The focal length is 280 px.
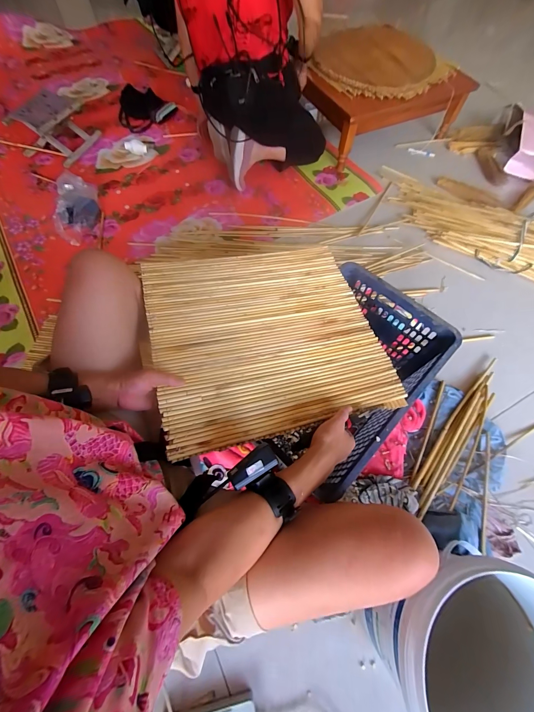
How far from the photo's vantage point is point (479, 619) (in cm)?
53.2

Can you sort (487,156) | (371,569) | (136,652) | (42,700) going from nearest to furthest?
(42,700) < (136,652) < (371,569) < (487,156)

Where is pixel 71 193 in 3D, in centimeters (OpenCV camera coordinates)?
(-80.3, -66.7, 115.6)

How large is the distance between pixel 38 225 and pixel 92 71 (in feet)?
4.551

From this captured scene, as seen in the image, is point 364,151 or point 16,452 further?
point 364,151

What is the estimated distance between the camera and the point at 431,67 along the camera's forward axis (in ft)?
4.349

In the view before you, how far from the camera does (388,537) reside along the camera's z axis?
321mm

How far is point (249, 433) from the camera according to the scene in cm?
47.7

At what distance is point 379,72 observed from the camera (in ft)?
4.461

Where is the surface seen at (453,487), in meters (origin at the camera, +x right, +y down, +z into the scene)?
(0.502, 0.355, 0.757)

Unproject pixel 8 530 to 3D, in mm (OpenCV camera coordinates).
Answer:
(-175, 118, 190)

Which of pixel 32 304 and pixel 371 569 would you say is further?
pixel 32 304

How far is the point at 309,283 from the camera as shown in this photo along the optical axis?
683mm

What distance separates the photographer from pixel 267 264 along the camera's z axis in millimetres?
687

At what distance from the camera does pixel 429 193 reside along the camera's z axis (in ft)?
4.245

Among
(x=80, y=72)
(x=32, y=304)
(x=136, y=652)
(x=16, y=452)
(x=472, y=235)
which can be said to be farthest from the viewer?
(x=80, y=72)

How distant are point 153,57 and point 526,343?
8.689ft

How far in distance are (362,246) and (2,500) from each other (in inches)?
49.42

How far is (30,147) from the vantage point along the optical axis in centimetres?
133.8

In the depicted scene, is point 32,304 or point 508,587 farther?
point 32,304

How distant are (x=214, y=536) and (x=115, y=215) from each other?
134.0 centimetres

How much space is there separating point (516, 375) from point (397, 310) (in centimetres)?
54.1

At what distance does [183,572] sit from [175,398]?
252 millimetres
